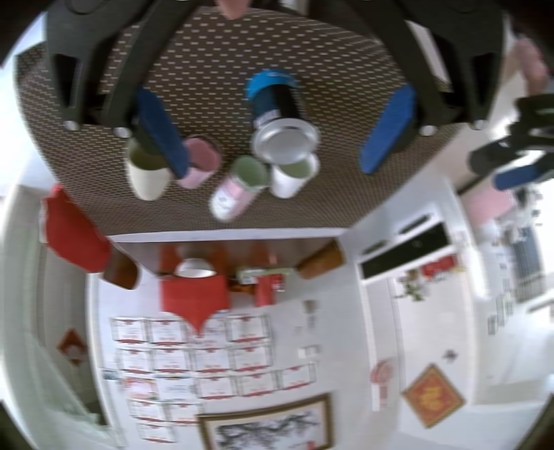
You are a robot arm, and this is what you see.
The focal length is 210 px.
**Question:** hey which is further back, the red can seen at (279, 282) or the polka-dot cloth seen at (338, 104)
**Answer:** red can

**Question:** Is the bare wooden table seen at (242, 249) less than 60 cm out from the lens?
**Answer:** no

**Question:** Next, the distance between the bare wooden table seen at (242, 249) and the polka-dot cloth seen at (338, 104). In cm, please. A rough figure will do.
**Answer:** 65

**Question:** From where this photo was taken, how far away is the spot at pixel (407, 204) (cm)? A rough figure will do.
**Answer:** 119

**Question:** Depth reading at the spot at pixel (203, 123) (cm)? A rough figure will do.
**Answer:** 26

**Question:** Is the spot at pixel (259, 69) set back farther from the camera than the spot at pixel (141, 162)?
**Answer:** no

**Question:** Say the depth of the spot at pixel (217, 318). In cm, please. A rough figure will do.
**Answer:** 131

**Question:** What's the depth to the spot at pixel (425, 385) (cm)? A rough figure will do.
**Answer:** 113

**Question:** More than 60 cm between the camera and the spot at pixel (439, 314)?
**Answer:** yes

